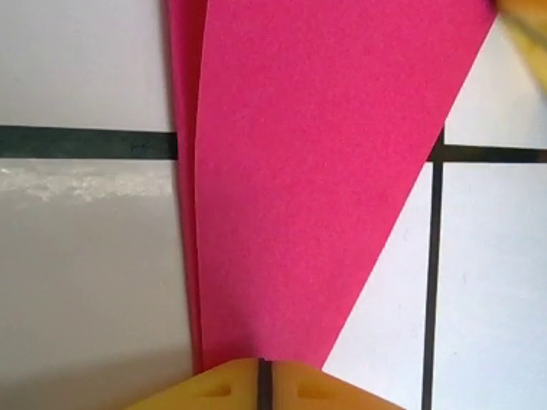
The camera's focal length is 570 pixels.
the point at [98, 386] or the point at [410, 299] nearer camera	the point at [98, 386]
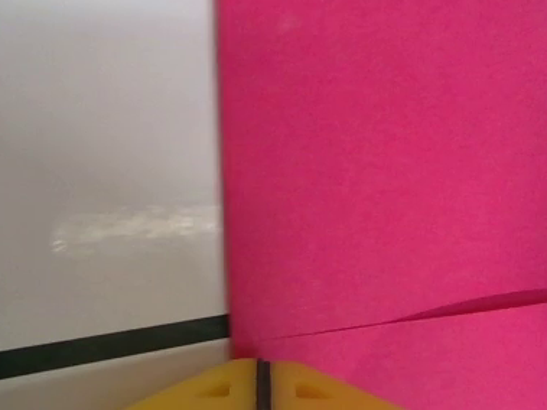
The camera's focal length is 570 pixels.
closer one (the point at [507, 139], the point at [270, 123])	the point at [270, 123]
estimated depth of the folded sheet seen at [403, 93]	0.117 meters
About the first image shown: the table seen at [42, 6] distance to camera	0.069 meters
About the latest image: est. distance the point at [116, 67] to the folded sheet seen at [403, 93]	0.059 meters
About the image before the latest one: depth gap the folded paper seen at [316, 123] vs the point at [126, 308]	0.020 meters
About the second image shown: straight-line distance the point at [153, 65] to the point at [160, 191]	0.020 meters
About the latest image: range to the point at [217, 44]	0.097 meters
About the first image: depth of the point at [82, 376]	0.078 meters
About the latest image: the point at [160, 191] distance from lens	0.091 meters
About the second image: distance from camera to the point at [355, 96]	0.111 meters
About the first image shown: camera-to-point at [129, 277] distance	0.081 meters
